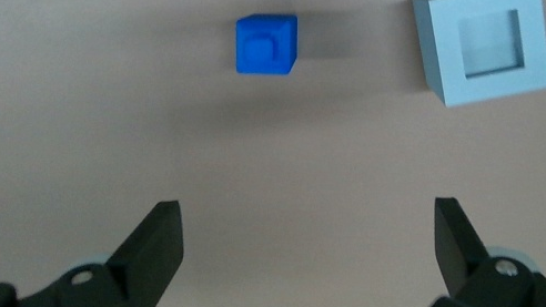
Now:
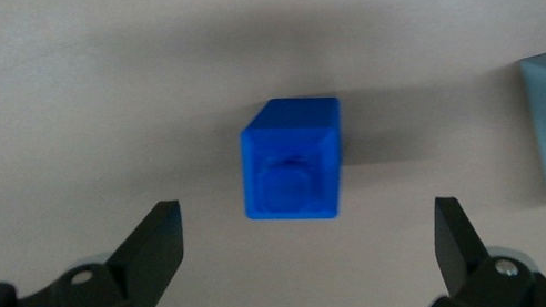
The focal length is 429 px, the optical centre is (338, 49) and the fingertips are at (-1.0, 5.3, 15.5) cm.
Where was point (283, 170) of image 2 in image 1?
[258, 41]
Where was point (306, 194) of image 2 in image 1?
[272, 57]
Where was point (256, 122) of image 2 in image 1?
[243, 19]
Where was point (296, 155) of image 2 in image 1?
[267, 34]
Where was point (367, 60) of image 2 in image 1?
out of view
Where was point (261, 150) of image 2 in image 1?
[246, 31]
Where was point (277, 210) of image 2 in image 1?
[255, 67]
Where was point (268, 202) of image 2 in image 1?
[248, 61]
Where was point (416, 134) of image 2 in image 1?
[345, 42]
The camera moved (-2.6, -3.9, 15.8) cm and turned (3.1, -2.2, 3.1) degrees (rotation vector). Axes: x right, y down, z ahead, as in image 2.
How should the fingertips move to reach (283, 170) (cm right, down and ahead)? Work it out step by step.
In image 1: (258, 41)
Lens distortion: small
Corrected for the turn = (258, 41) rotated by (-3.1, 2.2, -3.1) degrees = (275, 68)
Shift in y = 68 - 170 = -102 px
Pixels from centre = 68 - 49 = 19 px
Depth = (focal length * move down - pixels from centre * move ahead) / shift = (429 * (-3.9) - 19 * 15.8) / (-102) = (-1673.1 - 300.2) / (-102) = -1973.3 / (-102) = 19.3 cm
Right of the camera = (x - centre x) * depth / focal length = (283 - 338) * 19.3 / 429 = -2.5 cm
Down from the camera = (y - centre y) * depth / focal length = (170 - 49) * 19.3 / 429 = 5.4 cm
From the fingertips = (right, down, depth) - fingertips = (-2.5, 5.4, 19.3) - (-1.0, 5.3, 15.5) = (-1.5, 0.1, 3.8) cm
Is that point where the fingertips would close? no
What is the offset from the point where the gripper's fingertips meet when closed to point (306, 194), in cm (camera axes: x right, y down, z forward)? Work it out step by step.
In image 1: (272, 57)
Lens distortion: small
Corrected for the turn = (272, 57) rotated by (-3.1, 2.2, -3.1) degrees = (290, 83)
Shift in y = 83 - 194 = -111 px
Pixels from centre = 83 - 49 = 34 px
Depth = (focal length * move down - pixels from centre * move ahead) / shift = (429 * (-3.9) - 34 * 15.8) / (-111) = (-1673.1 - 537.2) / (-111) = -2210.3 / (-111) = 19.9 cm
Right of the camera = (x - centre x) * depth / focal length = (306 - 338) * 19.9 / 429 = -1.5 cm
Down from the camera = (y - centre y) * depth / focal length = (194 - 49) * 19.9 / 429 = 6.7 cm
From the fingertips = (right, down, depth) - fingertips = (-1.5, 6.7, 19.9) - (-1.0, 5.3, 15.5) = (-0.5, 1.4, 4.4) cm
Is that point where the fingertips would close? no
